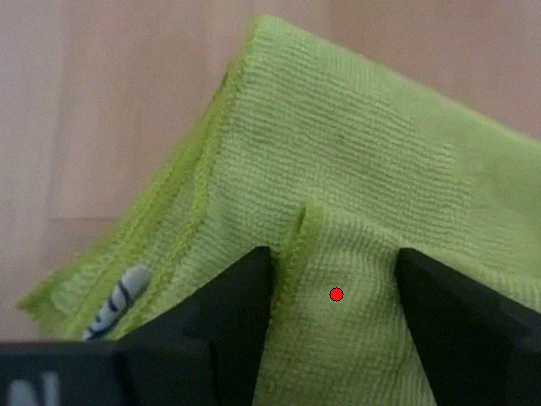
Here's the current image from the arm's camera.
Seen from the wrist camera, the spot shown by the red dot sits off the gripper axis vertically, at 0.7 cm down.
